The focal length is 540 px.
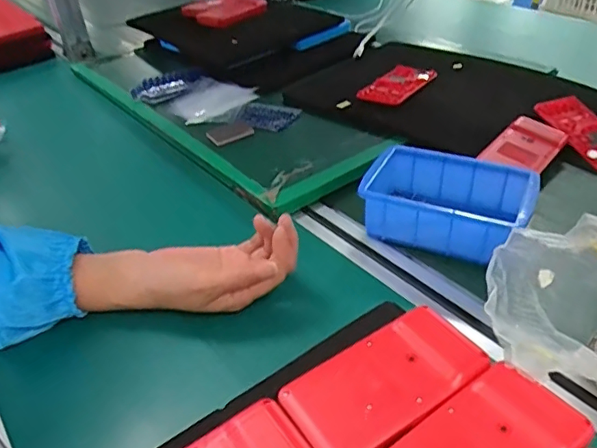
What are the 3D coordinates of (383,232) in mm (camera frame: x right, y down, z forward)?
(79, 8, 500)

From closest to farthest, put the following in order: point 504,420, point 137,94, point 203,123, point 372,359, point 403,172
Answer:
1. point 504,420
2. point 372,359
3. point 403,172
4. point 203,123
5. point 137,94

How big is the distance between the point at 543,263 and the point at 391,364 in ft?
0.443

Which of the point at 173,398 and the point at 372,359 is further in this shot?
the point at 173,398

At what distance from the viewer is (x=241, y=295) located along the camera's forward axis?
436mm

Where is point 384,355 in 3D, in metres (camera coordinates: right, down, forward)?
(0.053, 0.081, 0.332)

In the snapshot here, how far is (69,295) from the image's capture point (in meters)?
0.439

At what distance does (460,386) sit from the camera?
313 millimetres

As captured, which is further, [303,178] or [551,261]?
[303,178]

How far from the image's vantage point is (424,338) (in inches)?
13.32

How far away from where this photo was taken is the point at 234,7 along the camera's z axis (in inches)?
38.47

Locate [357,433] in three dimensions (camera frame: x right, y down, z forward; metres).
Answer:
(0.033, 0.115, 0.296)

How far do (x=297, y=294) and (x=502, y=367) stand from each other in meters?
0.198

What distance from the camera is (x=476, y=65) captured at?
0.769m

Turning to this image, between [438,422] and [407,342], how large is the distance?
54mm

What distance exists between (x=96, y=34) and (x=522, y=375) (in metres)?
2.002

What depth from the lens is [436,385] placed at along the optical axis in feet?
1.030

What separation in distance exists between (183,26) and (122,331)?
2.246ft

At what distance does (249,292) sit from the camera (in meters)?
0.437

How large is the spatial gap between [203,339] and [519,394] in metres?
0.258

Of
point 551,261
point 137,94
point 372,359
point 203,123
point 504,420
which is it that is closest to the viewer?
point 504,420

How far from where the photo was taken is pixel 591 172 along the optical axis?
0.593m

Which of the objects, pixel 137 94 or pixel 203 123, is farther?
pixel 137 94
